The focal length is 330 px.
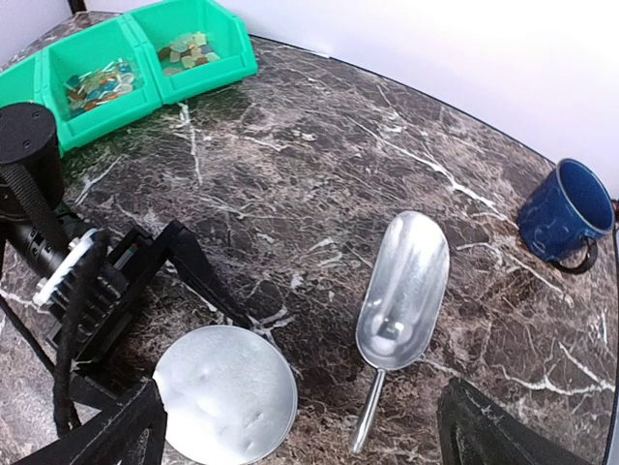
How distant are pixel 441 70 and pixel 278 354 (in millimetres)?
433

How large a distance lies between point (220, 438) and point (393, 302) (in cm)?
14.1

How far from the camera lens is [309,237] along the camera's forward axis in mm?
291

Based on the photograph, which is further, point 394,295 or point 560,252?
point 560,252

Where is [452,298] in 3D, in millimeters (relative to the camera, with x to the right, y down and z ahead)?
(136, 59, 274)

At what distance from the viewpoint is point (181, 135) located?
339 mm

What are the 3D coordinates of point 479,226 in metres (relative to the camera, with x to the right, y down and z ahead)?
(0.188, -0.007, 0.315)

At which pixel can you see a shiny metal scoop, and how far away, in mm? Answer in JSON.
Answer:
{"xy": [401, 291], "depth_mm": 219}

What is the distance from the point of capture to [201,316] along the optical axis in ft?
0.815

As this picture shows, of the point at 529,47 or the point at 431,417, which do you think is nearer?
the point at 431,417

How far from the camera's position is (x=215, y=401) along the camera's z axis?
0.518ft

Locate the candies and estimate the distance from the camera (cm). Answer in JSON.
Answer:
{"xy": [97, 82], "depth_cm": 36.6}

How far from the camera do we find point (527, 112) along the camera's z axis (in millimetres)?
382

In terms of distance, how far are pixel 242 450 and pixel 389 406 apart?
12.7 cm

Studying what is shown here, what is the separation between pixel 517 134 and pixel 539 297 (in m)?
0.269

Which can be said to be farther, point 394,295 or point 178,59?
point 178,59

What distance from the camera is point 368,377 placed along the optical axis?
0.775 feet

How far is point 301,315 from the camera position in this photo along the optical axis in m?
0.257

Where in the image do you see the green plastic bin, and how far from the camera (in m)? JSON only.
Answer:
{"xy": [208, 82], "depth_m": 0.340}

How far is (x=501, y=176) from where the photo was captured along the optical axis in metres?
0.356
